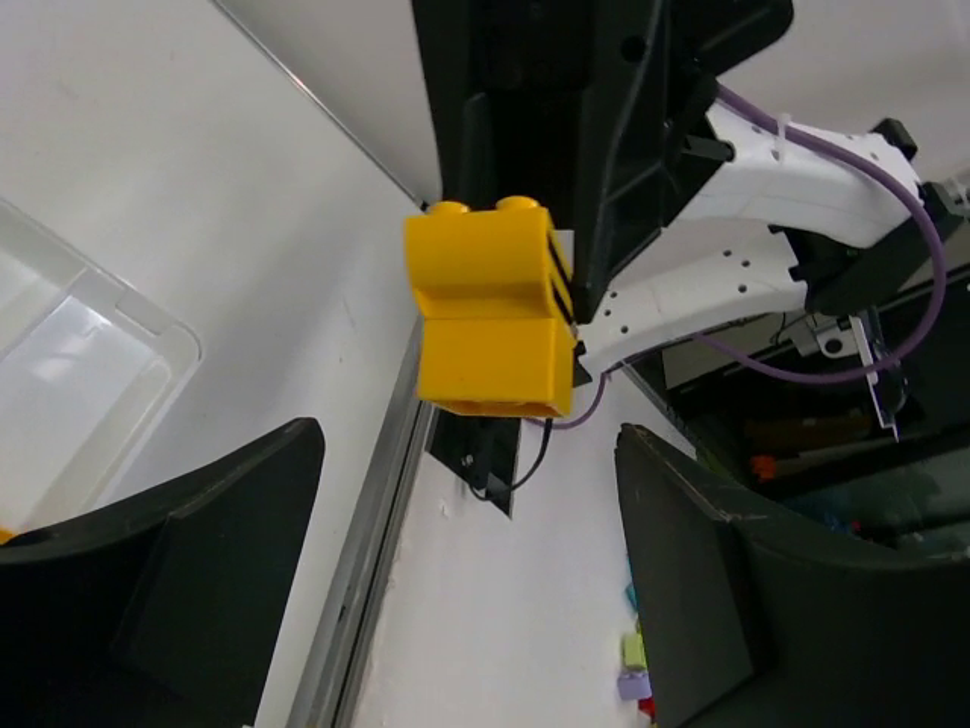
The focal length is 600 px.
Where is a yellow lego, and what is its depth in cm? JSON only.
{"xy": [490, 272], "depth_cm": 12.7}
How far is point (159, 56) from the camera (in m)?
0.510
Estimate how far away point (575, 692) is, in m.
0.572
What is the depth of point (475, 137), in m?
0.184
